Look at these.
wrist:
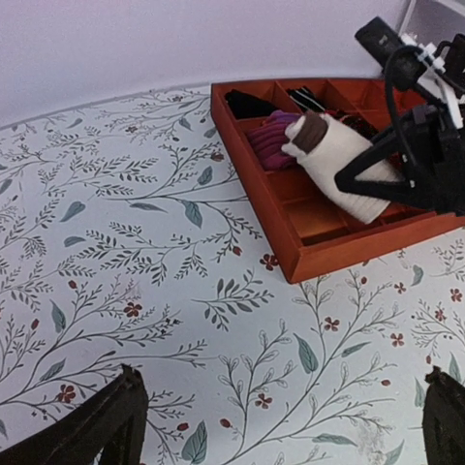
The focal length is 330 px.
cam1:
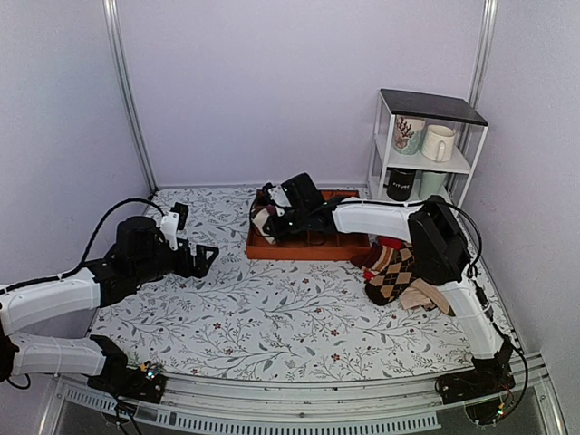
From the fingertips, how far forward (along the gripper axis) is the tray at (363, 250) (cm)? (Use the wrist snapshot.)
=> 19.5 cm
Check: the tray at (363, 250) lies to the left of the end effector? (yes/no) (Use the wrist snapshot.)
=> no
